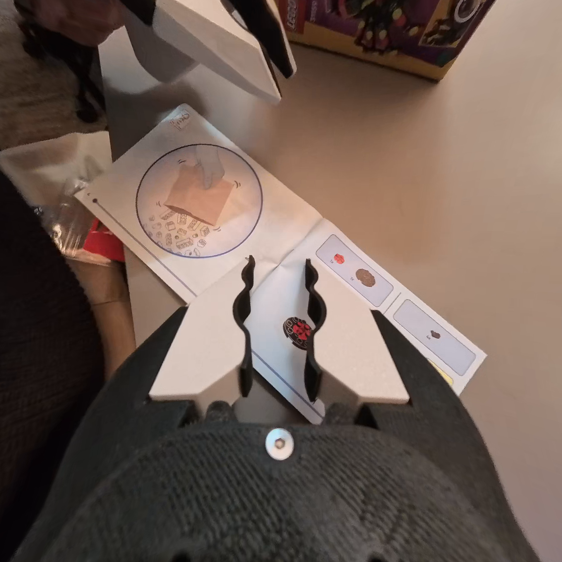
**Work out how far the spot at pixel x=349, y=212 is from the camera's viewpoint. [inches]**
approx. 6.5 in

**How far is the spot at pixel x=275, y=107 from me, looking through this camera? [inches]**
approx. 7.0 in

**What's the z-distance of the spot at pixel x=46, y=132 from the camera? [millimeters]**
approx. 930 mm

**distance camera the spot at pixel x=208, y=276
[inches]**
approx. 6.0 in

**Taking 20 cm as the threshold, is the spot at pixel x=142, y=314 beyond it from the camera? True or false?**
false

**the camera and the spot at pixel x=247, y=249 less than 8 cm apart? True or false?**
false

